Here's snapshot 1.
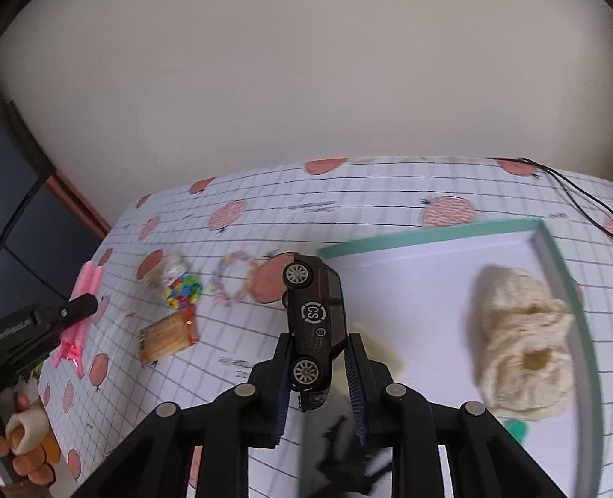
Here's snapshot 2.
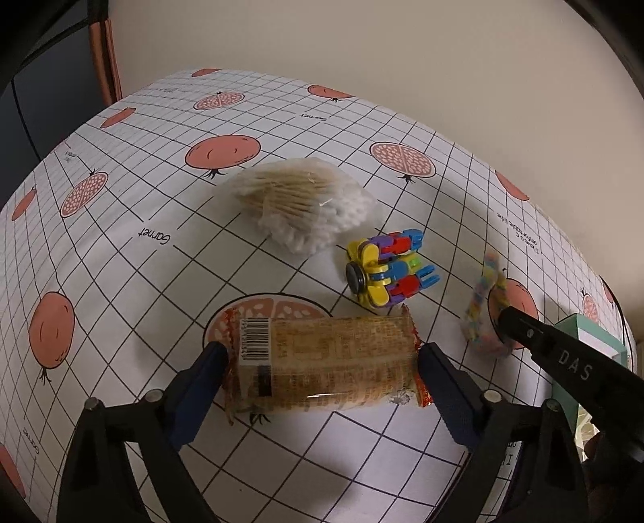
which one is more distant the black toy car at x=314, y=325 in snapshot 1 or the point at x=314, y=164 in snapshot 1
Looks like the point at x=314, y=164 in snapshot 1.
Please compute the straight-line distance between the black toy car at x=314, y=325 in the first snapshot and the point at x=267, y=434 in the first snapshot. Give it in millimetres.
Straight line: 54 millimetres.
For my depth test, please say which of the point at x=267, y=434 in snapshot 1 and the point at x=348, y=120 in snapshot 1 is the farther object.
The point at x=348, y=120 in snapshot 1 is more distant.
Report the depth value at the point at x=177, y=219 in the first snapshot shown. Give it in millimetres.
Looks like 490 millimetres.
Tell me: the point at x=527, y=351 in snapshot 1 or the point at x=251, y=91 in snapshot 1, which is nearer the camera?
The point at x=527, y=351 in snapshot 1, by the look of it.
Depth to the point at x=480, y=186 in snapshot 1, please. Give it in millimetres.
Its depth is about 267 millimetres.
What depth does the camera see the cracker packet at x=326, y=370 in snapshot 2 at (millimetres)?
Somewhere near 97 millimetres.
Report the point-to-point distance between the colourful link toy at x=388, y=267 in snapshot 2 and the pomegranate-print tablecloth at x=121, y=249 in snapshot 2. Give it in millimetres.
That's roughly 180 millimetres.
